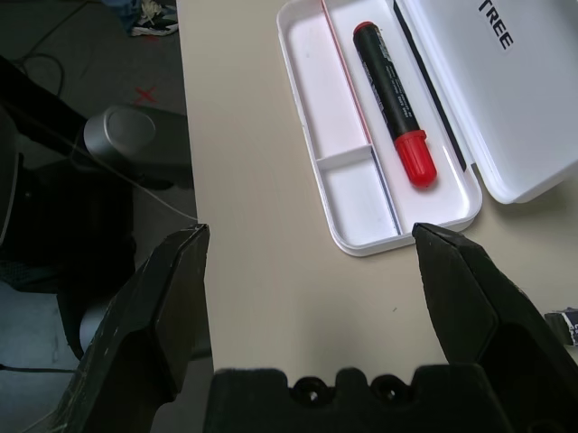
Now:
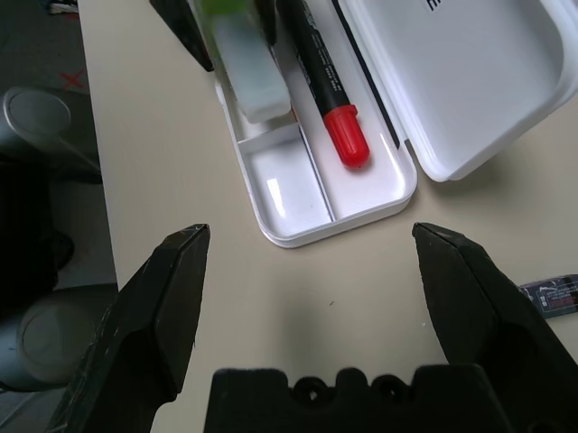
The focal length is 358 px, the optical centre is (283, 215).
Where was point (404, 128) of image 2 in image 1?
[471, 153]
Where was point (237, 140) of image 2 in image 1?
[316, 158]
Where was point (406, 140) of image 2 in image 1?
[473, 164]
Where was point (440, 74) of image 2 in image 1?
[509, 106]
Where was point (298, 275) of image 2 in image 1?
[365, 282]
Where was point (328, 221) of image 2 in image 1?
[395, 234]
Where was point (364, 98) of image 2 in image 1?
[433, 124]
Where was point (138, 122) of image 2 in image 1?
[227, 139]
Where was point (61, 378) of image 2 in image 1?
hidden
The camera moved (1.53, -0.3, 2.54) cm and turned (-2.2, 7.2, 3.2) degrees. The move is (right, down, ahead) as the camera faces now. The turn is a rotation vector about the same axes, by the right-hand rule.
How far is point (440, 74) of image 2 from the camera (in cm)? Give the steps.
Match in image 1: (509, 106)
Lens distortion: small
Without the rotation = (509, 106) rotated by (2.2, -7.2, -3.2) degrees = (447, 88)
Parallax in y = 88 - 74 = 14 px
Pixels from centre = 88 - 215 = -127 px
Depth = (focal length × move down - pixels from centre × move ahead) / parallax = (358 × (-0.3) - (-127) × 2.54) / 14 = (-107.4 - (-322.58)) / 14 = 215.18 / 14 = 15.4 cm
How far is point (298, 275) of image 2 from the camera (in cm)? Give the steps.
Match in image 1: (365, 282)
Lens distortion: small
Without the rotation = (365, 282) rotated by (2.2, -7.2, -3.2) degrees = (322, 263)
Parallax in x = 322 - 298 = 24 px
Pixels from centre = 322 - 283 = 39 px
Depth = (focal length × move right - pixels from centre × move ahead) / parallax = (358 × 1.53 - 39 × 2.54) / 24 = (547.74 - 99.06) / 24 = 448.68 / 24 = 18.7 cm
